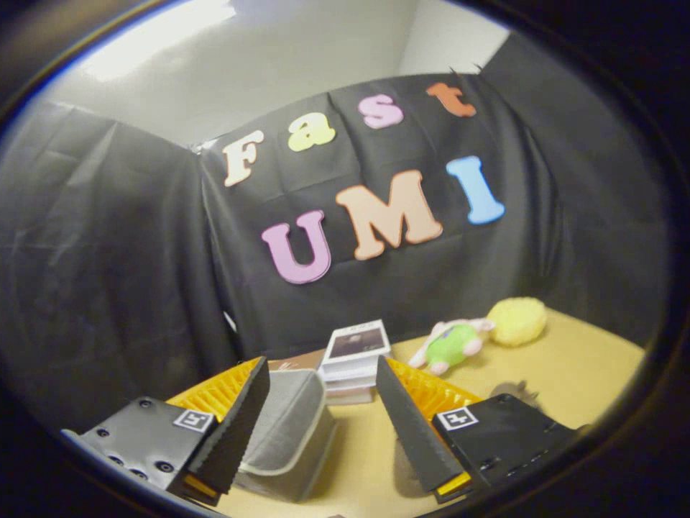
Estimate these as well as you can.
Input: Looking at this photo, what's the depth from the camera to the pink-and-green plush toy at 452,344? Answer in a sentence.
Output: The depth is 46.8cm.
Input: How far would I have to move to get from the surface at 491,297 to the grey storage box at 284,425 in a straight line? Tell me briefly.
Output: About 91.2cm, straight-line.
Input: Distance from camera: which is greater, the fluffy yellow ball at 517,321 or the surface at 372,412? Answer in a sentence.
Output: That would be the fluffy yellow ball at 517,321.
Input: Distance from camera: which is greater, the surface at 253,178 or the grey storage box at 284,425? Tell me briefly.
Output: Looks like the surface at 253,178.
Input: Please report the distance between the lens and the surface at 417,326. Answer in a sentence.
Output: Its depth is about 91.8cm.
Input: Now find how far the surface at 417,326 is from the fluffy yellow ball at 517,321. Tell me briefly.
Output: Somewhere around 50.4cm.
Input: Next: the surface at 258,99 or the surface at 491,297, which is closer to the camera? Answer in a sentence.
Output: The surface at 491,297 is closest.
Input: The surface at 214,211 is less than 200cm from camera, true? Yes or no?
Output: yes
